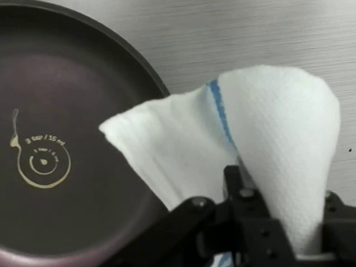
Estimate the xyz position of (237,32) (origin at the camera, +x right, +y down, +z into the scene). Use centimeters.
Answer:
(6.7, -11.3, 36.8)

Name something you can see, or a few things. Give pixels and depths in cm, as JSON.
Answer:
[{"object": "towel", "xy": [280, 110], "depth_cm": 13.0}]

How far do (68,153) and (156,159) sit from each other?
22.2 centimetres

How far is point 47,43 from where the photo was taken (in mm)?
354

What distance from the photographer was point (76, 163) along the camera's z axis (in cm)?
38.6

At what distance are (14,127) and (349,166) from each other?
0.393m

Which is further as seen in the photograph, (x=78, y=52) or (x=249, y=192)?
(x=78, y=52)

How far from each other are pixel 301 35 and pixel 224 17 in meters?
0.090

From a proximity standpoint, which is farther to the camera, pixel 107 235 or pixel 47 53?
pixel 107 235

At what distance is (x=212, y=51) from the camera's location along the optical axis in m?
0.371

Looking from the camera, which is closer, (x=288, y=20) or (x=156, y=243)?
(x=156, y=243)

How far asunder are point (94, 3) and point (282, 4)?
0.203 meters

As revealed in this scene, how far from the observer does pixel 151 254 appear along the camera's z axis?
0.306ft

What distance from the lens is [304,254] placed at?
110 mm

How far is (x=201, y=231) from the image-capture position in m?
0.108

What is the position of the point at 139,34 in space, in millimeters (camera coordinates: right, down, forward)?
(-41, -107, 369)

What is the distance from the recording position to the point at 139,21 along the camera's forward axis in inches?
14.43

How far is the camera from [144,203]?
38.7 cm
